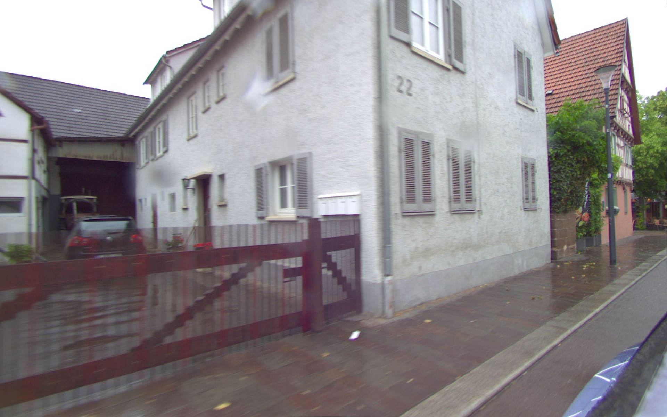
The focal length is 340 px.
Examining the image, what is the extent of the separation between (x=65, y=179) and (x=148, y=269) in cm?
1367

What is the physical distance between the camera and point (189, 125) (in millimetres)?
11133

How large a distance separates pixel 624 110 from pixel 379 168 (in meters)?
19.1

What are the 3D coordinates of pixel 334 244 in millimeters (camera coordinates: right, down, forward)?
(76, 508, 4577)

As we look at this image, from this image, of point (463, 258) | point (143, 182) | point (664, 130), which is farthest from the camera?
point (664, 130)

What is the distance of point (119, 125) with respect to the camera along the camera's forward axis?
22686 millimetres

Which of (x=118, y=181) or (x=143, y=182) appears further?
(x=118, y=181)

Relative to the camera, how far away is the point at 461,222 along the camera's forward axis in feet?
20.2

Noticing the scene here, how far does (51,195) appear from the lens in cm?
1840

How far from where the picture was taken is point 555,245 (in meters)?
9.96

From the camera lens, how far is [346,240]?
471cm

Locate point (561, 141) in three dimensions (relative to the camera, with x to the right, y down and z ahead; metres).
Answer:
(6.59, -1.73, 9.78)

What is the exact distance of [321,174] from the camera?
5698 millimetres

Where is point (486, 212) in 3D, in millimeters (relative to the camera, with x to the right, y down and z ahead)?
(3095, 155, 6796)

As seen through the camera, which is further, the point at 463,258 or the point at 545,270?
the point at 545,270

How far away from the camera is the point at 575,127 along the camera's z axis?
9.71 meters

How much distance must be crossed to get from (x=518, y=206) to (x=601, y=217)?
367 inches

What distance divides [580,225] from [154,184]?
16.6 meters

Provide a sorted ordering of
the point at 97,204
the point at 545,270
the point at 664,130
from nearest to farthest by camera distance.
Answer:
the point at 545,270, the point at 97,204, the point at 664,130

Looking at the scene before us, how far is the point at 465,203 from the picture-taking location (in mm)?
6248

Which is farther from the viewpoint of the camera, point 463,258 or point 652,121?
point 652,121

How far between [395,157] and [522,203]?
4.68m

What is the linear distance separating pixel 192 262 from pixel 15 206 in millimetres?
9332
